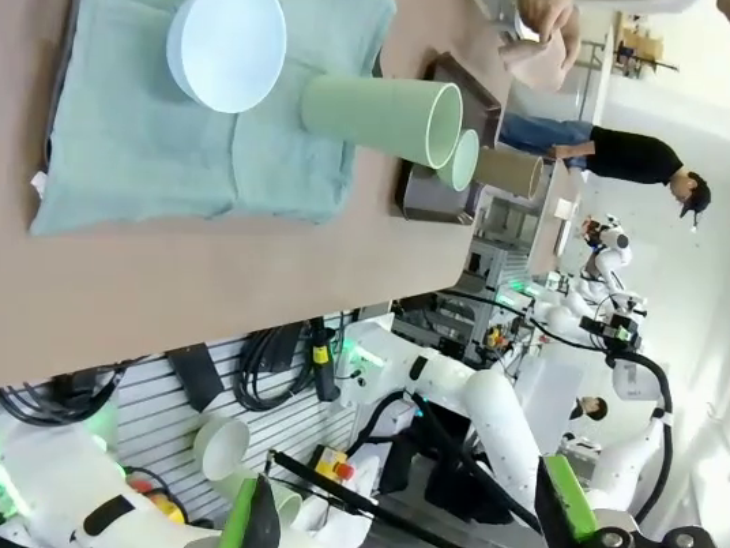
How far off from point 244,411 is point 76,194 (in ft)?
2.106

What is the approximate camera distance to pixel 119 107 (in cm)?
34.9

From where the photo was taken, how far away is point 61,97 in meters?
0.301

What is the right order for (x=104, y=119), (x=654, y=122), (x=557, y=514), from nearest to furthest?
(x=557, y=514) < (x=104, y=119) < (x=654, y=122)

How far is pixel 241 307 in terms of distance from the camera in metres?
0.650

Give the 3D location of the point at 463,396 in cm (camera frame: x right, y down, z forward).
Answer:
(21.1, 25.9, 101.6)

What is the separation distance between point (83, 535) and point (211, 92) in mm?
430

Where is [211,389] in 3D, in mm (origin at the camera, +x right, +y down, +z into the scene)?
(-252, 187, 768)

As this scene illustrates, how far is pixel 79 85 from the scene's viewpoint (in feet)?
1.018

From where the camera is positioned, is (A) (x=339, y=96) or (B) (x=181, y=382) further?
(B) (x=181, y=382)

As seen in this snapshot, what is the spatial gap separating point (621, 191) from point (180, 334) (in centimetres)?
388.4

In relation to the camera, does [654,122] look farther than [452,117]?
Yes

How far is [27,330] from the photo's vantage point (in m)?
0.349

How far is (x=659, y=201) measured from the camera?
3.490m

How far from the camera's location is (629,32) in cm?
320.3

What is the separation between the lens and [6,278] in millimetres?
317

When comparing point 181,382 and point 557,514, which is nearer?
point 557,514

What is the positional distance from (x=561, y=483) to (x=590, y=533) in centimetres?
2.1

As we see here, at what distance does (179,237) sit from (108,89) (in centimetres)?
19.5

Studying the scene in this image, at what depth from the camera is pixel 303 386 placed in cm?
101.4

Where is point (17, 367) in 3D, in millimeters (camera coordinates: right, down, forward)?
(-300, 75, 346)

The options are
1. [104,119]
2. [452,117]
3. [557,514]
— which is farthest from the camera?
[452,117]

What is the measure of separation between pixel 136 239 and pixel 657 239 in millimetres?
4091
